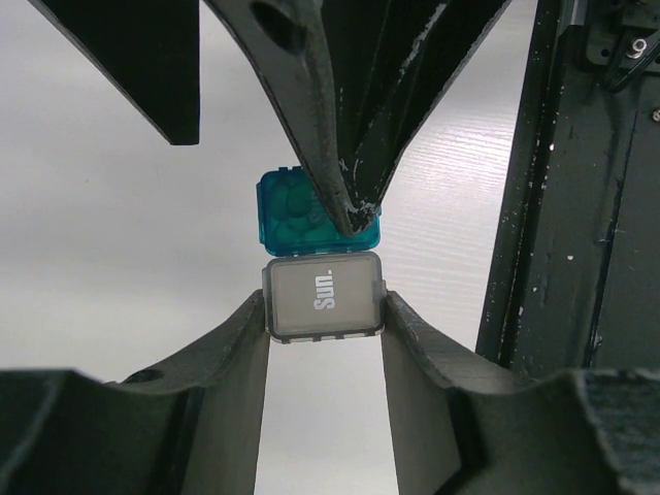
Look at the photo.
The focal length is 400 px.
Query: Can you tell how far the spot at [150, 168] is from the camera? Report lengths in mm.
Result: 347
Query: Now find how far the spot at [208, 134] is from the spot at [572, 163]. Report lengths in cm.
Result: 30
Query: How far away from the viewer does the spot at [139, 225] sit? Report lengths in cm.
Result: 35
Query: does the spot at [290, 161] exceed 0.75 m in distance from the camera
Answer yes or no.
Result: no
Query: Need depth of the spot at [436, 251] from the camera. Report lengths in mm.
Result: 334
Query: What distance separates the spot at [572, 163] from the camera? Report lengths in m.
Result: 0.32
